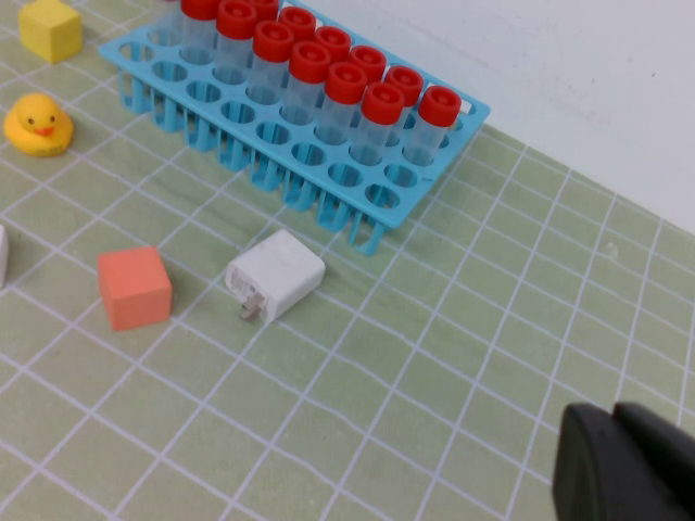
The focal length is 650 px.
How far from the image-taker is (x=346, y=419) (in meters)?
0.412

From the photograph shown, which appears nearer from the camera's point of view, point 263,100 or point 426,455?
point 426,455

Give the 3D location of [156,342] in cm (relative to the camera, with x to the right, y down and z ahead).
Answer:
(-11.4, 4.7, 41.2)

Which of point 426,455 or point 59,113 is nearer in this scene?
point 426,455

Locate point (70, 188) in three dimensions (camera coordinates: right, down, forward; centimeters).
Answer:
(-19.2, -5.7, 47.1)

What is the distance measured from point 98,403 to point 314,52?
0.920 ft

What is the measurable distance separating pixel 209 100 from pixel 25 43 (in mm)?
172

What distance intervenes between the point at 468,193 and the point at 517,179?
6.1cm

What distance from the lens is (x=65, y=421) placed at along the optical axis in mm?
368

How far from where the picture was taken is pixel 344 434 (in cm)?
40.5

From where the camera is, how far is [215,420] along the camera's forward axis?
39.0 cm

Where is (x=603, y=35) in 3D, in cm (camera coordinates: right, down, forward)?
(22.2, -19.6, 55.6)

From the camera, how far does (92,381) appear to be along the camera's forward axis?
1.267 feet

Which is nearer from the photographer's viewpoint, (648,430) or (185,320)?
(648,430)

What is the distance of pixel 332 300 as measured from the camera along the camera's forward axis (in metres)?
0.467

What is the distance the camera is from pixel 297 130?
0.497 meters

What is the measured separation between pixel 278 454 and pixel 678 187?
446 mm

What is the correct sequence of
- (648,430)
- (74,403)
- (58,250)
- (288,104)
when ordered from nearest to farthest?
(648,430) < (74,403) < (58,250) < (288,104)

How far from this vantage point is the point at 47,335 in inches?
15.62

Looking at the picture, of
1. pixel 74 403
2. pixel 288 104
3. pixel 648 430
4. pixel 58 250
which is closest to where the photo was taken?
pixel 648 430

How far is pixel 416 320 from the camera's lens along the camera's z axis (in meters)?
0.475

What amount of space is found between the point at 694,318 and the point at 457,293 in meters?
0.212

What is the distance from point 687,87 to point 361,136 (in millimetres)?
287
